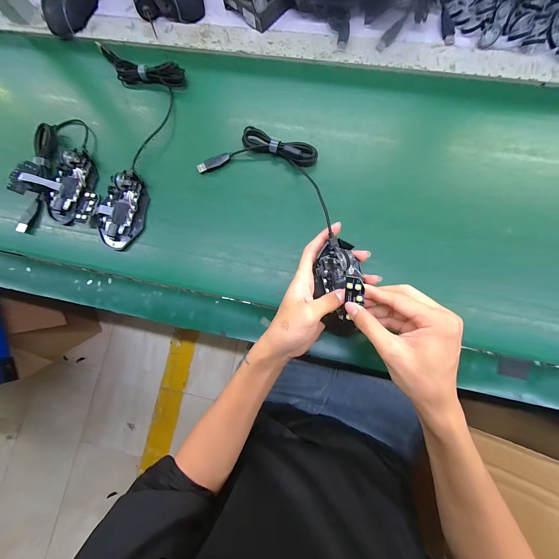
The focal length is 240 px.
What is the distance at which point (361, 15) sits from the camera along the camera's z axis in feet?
1.260

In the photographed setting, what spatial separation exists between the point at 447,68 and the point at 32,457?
1.877 m

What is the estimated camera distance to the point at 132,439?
40.05 inches

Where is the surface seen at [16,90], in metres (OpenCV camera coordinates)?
(-0.582, -0.418, 0.525)

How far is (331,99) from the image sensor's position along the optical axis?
14.44 inches

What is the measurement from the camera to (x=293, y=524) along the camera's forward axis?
0.768ft

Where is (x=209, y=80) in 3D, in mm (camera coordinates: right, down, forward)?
(-115, -325, 387)

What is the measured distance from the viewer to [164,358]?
106.8 centimetres

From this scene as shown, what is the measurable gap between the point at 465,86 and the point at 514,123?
90 mm

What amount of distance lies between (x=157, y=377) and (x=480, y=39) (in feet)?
4.500

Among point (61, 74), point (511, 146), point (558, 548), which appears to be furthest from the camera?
point (61, 74)

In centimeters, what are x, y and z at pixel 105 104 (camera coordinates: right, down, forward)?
(-38.5, -38.8, 52.6)

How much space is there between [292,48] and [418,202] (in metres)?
0.324

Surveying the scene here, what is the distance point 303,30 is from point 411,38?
17.3cm

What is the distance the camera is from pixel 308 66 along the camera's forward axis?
38.1 centimetres

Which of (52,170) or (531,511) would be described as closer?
(531,511)

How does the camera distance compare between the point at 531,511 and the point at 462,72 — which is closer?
the point at 531,511

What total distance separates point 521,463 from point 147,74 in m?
0.756

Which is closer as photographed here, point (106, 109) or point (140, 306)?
point (140, 306)

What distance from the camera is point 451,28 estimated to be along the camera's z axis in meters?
0.367

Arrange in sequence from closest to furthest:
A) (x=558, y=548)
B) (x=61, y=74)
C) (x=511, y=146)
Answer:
(x=558, y=548) < (x=511, y=146) < (x=61, y=74)

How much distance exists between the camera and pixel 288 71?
1.262 ft

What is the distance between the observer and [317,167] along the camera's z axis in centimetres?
35.6
